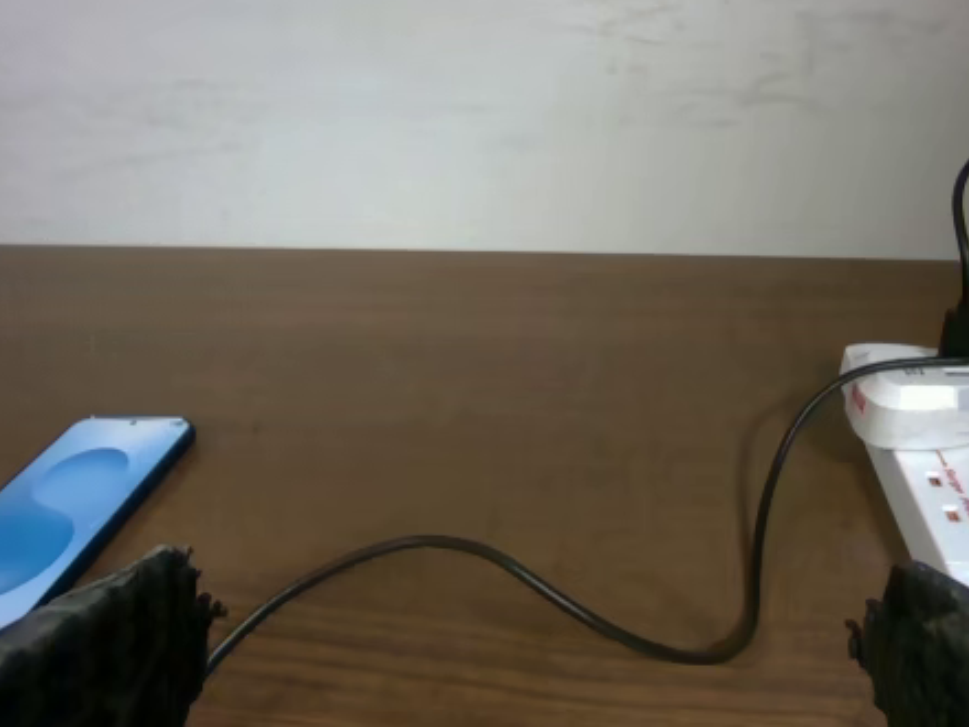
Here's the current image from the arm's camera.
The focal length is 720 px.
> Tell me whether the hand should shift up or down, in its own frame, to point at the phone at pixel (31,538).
Down
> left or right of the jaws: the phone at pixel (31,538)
Left
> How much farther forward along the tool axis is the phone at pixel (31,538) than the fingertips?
Approx. 0.185 metres
